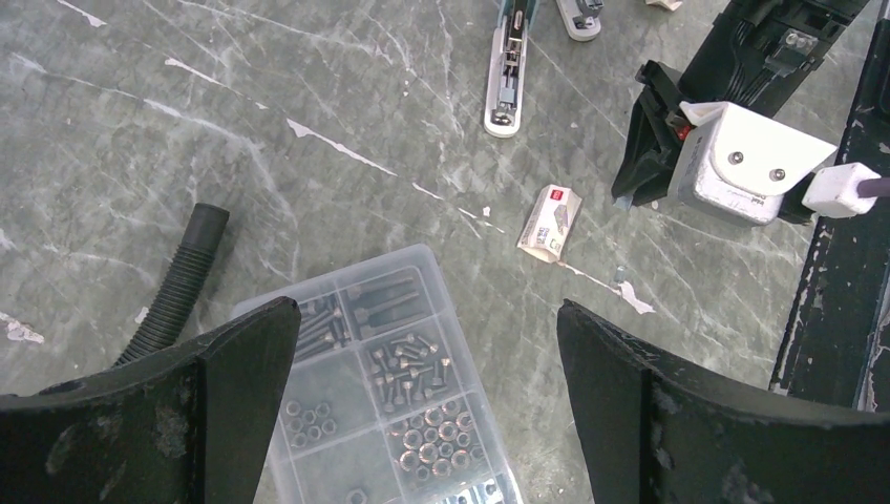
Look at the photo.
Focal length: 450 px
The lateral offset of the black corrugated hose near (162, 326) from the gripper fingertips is 18.1cm to the left.
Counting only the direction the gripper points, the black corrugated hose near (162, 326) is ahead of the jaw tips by 6.9cm.
